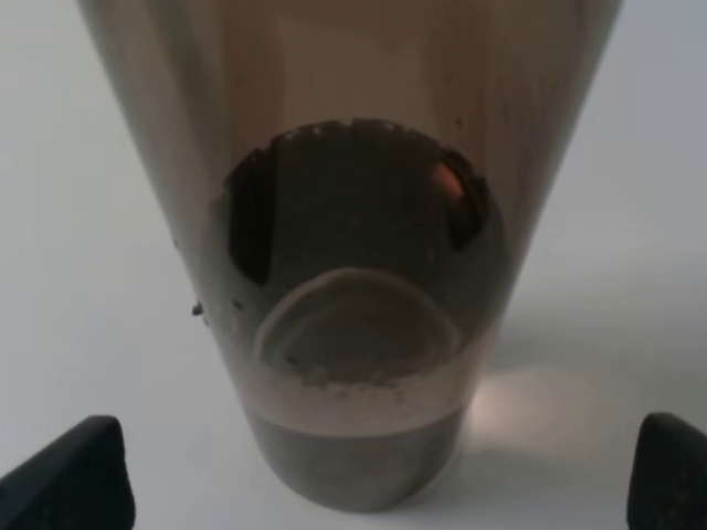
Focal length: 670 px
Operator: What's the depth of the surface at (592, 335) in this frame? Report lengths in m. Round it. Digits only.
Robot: 0.21
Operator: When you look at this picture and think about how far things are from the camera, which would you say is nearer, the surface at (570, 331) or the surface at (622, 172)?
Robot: surface at (570, 331)
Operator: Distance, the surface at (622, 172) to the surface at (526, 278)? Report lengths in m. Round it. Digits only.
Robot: 0.06
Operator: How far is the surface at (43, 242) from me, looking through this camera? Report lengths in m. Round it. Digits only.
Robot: 0.23
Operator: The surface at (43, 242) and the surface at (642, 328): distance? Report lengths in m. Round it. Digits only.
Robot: 0.20
